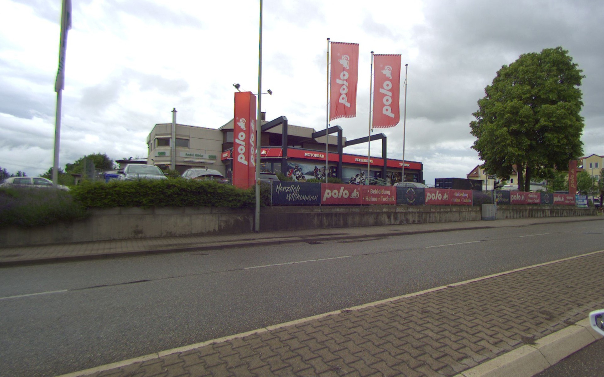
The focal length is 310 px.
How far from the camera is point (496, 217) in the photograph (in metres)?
21.7

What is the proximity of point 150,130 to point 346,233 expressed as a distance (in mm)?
31929

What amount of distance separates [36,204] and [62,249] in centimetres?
195

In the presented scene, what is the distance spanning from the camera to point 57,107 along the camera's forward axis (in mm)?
10166

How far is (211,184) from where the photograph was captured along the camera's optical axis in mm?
11672

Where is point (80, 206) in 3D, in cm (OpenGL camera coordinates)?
(-686, -47, -949)

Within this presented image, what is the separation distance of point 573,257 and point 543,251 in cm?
142

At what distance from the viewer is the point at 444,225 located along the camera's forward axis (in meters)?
15.9

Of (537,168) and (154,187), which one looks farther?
(537,168)

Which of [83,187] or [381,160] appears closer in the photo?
[83,187]

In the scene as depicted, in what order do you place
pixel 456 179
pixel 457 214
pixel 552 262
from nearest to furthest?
pixel 552 262, pixel 457 214, pixel 456 179

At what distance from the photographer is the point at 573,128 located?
31430 mm

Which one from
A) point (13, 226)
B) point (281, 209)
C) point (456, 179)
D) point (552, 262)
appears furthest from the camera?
point (456, 179)

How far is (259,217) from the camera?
498 inches

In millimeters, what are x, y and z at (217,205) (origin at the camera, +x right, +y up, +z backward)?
(-3343, -553, -11895)

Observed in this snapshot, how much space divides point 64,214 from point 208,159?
2664cm

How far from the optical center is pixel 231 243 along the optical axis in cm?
978

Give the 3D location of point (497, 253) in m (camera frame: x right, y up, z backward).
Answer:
(4.96, -1.55, -7.96)

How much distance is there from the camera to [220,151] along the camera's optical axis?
35.8 meters

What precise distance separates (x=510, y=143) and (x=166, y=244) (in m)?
36.3

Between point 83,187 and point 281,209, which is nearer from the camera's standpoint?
point 83,187

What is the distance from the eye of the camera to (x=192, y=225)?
11.3m

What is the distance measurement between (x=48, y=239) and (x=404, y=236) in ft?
38.7
